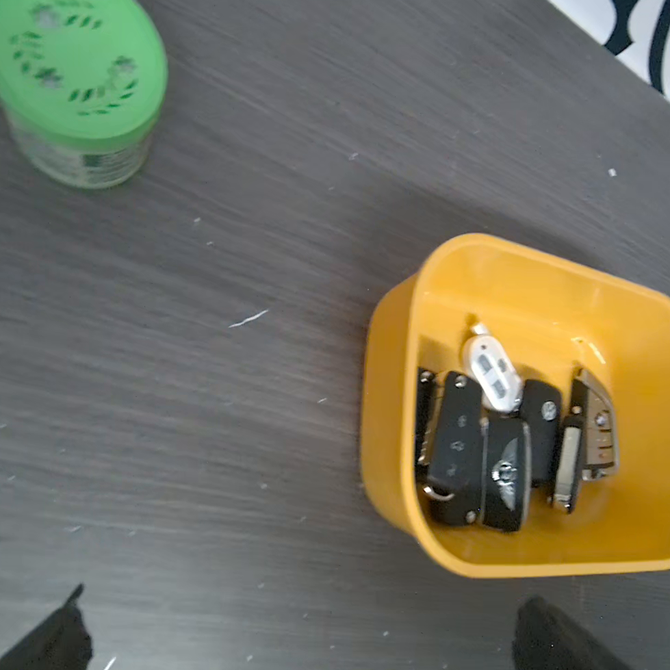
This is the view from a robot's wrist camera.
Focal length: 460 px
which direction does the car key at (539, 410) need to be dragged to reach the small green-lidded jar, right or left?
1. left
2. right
1.
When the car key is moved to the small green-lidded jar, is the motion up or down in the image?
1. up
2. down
1.
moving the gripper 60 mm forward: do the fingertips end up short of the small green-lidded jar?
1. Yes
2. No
1.
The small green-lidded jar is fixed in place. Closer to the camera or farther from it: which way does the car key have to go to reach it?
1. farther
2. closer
2.
